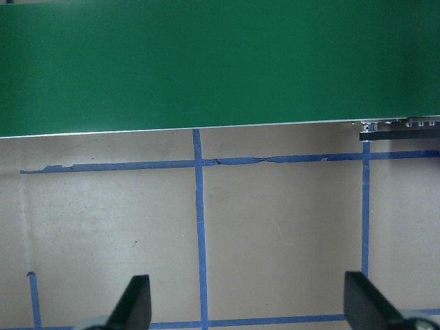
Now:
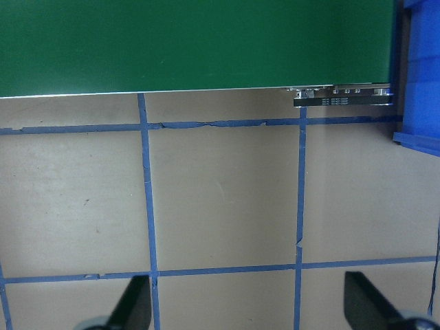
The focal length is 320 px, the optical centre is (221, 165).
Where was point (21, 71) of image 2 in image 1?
[82, 107]
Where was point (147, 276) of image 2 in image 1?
[197, 326]
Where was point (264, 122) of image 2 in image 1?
[325, 157]
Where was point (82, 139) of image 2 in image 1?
[133, 176]
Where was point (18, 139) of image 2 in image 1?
[68, 177]
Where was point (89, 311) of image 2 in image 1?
out of view
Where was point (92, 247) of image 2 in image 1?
hidden
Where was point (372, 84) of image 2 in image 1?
out of view
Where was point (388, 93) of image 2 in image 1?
out of view
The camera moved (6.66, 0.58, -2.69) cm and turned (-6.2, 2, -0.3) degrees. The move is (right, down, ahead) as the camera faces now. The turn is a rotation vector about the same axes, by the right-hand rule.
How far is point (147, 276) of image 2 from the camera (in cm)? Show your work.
Same point in image 1: (197, 326)
Lens distortion: small
With the camera's turn undone = (197, 326) rotated by (6.2, -2, 0.3) degrees = (186, 285)
Shift in x = 186 - 147 = 39 px
Pixels from centre = 186 - 221 = -35 px
Depth = (focal length × move right - pixels from centre × move ahead) / shift = (320 × 6.66 - (-35) × (-2.69)) / 39 = (2131.2 - 94.15) / 39 = 2037.05 / 39 = 52.2 cm
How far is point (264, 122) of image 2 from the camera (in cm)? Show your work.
Same point in image 1: (325, 157)
Lens distortion: small
With the camera's turn undone = (325, 157) rotated by (6.2, -2, 0.3) degrees = (314, 123)
Shift in x = 314 - 264 = 50 px
Pixels from centre = 314 - 221 = 93 px
Depth = (focal length × move right - pixels from centre × move ahead) / shift = (320 × 6.66 - 93 × (-2.69)) / 50 = (2131.2 - (-250.17)) / 50 = 2381.37 / 50 = 47.6 cm
